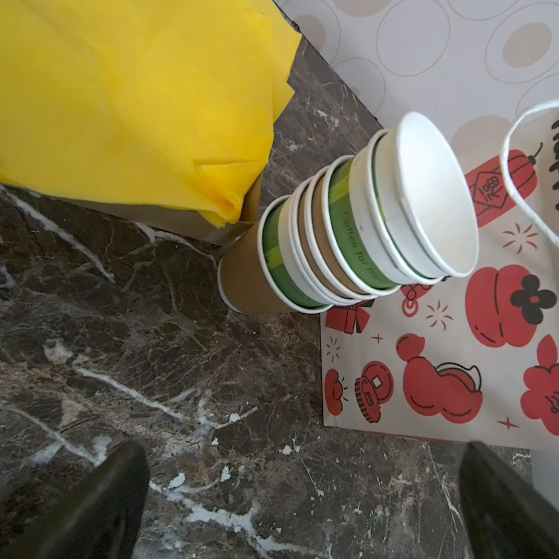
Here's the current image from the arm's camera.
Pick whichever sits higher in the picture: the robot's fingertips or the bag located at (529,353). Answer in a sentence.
In the picture, the bag located at (529,353) appears higher than the robot's fingertips.

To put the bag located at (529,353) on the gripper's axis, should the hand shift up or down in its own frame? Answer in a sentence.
The gripper should go down.

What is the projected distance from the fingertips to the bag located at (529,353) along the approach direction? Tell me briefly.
11.5 cm from the fingertips.

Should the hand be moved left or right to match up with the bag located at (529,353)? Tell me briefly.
Right.

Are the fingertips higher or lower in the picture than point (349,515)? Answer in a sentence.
The fingertips are higher in the picture.

